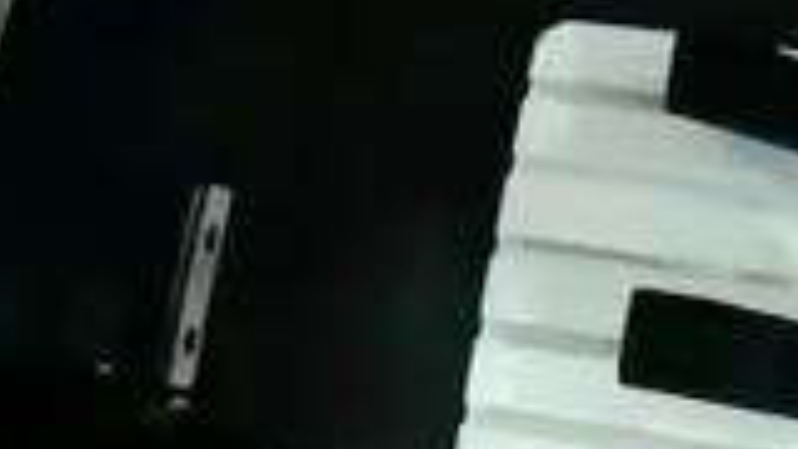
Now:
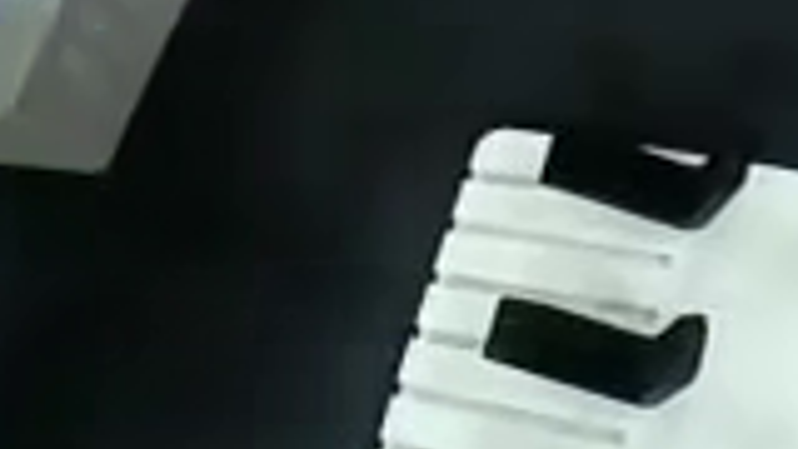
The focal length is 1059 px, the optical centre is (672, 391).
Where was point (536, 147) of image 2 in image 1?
[641, 51]
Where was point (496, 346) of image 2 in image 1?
[642, 362]
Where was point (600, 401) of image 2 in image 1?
[775, 422]
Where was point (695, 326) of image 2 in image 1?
out of view
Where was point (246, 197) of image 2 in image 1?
[189, 131]
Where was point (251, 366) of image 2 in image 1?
[234, 386]
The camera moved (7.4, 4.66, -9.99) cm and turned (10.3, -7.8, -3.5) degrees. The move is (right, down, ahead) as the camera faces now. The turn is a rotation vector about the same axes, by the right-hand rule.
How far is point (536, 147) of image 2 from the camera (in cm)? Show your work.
Match in image 1: (641, 51)
Lens distortion: too large to triangulate
Estimated depth ≈ 35.6 cm
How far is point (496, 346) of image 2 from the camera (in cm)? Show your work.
Match in image 1: (642, 362)
Lens distortion: small
Corrected for the turn = (642, 362) rotated by (-10.3, 7.8, 3.5) degrees = (783, 557)
Disparity in x = 783 − 496 = 287 px
Pixels from centre = 783 − 672 = 111 px
Depth = (focal length × move right − pixels from centre × move ahead) / disparity = (1059 × 7.4 − 111 × (-9.99)) / 287 = (7836.6 − (-1108.89)) / 287 = 8945.49 / 287 = 31.2 cm
